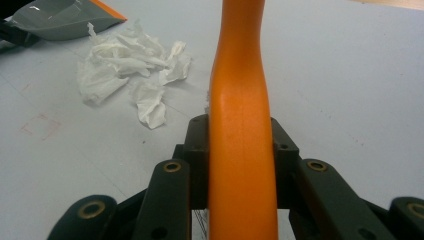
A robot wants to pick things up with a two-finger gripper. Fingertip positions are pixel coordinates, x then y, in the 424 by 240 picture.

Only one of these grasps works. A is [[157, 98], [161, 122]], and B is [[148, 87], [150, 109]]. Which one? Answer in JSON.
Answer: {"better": "B", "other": "misses"}

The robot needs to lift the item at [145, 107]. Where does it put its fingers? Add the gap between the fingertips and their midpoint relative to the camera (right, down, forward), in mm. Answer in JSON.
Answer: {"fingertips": [[147, 81], [154, 116]], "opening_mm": 58, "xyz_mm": [-67, -25, 239]}

